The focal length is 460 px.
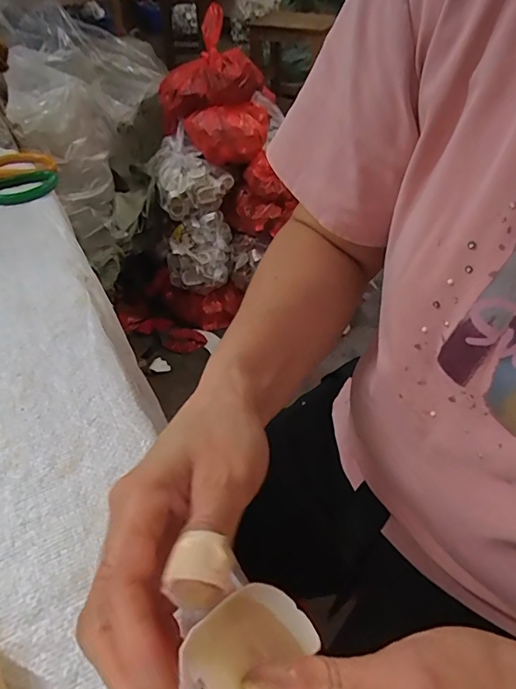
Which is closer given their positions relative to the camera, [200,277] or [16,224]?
[16,224]

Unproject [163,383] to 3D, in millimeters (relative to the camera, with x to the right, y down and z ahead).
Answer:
(-259, 107, 1270)

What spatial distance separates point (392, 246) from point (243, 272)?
1019mm

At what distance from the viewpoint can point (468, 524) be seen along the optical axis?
0.832 feet

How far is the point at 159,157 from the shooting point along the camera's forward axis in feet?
4.21

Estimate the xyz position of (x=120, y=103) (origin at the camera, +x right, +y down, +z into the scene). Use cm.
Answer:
(-37.0, -64.9, 125.1)

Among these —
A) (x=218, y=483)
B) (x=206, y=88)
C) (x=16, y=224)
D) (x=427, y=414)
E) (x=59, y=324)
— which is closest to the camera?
(x=218, y=483)

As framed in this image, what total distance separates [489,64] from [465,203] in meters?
0.06

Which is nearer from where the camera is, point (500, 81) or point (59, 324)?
point (500, 81)

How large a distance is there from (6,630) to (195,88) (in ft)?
4.16

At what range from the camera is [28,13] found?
1222 millimetres

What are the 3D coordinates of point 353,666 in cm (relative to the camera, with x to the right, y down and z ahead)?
(3.1, 10.3, 14.9)

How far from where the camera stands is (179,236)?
125.8cm

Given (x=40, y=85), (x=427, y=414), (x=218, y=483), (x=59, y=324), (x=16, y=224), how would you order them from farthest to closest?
(x=40, y=85) → (x=16, y=224) → (x=59, y=324) → (x=427, y=414) → (x=218, y=483)

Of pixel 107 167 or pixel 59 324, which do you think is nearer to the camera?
pixel 59 324

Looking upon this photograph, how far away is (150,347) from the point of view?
133.6cm

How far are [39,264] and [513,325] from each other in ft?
1.29

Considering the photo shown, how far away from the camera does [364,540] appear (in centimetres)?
34.4

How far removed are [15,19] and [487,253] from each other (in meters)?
1.44

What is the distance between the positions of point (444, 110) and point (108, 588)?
0.805 feet

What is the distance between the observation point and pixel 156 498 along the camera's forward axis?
17.9 cm

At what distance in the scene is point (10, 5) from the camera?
119.3 centimetres

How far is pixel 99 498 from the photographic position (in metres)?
0.28
